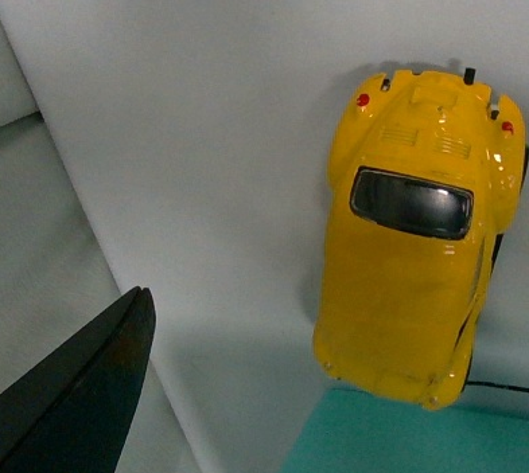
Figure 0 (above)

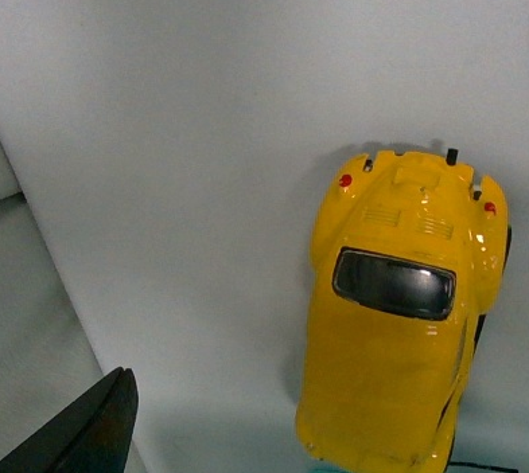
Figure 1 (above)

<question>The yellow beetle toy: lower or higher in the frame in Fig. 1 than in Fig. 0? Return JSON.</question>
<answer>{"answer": "lower"}</answer>
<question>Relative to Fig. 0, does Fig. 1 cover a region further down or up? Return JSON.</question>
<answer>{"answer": "up"}</answer>
